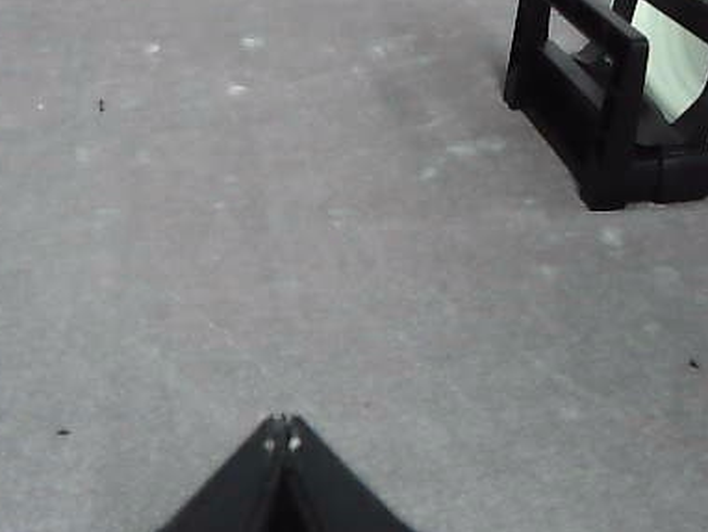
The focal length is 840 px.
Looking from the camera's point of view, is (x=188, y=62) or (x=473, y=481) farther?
(x=188, y=62)

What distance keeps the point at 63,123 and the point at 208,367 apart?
0.21 meters

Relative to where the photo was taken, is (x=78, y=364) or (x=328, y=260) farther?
(x=328, y=260)

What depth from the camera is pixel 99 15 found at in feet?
1.85

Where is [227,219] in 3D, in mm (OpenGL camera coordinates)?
(-56, 20, -367)

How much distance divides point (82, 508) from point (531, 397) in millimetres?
148

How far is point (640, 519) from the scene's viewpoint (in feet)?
0.82

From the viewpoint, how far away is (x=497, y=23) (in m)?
0.57

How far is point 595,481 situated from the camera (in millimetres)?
260

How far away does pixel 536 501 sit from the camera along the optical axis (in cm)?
25.2

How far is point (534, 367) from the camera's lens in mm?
299

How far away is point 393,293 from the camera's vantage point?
33.0 centimetres

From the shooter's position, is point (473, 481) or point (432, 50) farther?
point (432, 50)

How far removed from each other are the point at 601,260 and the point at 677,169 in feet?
0.21

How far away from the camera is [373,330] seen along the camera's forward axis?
1.021 feet

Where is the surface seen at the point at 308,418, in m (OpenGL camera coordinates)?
(-0.015, -0.050, -0.274)

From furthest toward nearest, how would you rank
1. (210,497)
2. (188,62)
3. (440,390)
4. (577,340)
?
(188,62) → (577,340) → (440,390) → (210,497)

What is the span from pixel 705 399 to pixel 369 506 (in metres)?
0.22

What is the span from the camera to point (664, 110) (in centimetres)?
41.3

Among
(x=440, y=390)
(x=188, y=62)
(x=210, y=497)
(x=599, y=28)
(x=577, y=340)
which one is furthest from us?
(x=188, y=62)

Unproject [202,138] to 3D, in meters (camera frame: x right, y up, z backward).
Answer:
(-0.077, 0.065, -0.425)

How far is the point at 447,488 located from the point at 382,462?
0.069ft

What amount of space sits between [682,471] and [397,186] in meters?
0.18
